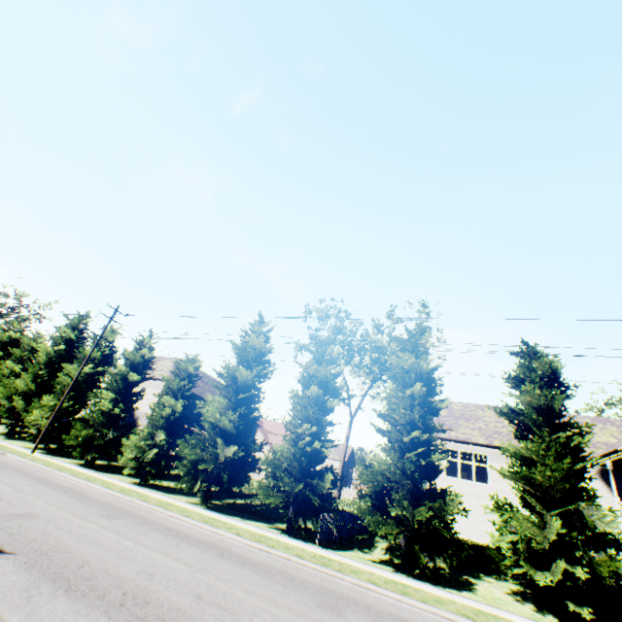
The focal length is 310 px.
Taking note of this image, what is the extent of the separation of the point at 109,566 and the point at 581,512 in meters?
14.8

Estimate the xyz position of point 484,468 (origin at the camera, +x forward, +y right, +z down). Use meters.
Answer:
(29.95, 16.71, 15.21)

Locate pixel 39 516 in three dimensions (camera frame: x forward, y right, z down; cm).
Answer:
(874, -764, 578)

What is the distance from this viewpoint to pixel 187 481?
56.1 ft

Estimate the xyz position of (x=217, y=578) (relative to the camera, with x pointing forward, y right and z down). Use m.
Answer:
(7.39, -2.23, 6.36)

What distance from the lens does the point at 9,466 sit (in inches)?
600

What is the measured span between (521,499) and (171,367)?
3457 cm

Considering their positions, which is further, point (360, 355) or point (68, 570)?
point (360, 355)

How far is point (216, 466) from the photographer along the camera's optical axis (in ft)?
60.8

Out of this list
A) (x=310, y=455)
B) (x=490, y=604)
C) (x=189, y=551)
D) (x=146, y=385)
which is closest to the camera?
(x=189, y=551)

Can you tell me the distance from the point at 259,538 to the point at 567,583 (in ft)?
34.8

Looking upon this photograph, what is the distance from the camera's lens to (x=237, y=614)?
231 inches

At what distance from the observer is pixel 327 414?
59.3 ft

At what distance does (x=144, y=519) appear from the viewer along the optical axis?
1134 cm

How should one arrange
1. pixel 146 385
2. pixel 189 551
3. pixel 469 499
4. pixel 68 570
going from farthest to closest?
pixel 146 385, pixel 469 499, pixel 189 551, pixel 68 570

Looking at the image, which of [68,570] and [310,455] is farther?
[310,455]

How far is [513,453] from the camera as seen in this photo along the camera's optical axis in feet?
44.4

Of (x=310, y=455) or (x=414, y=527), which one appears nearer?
(x=414, y=527)

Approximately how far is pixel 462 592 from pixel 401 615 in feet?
18.9

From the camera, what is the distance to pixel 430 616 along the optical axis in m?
8.49

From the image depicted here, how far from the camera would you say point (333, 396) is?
18625mm

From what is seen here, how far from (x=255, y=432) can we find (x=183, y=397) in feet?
92.7

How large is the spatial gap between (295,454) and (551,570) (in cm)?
1078
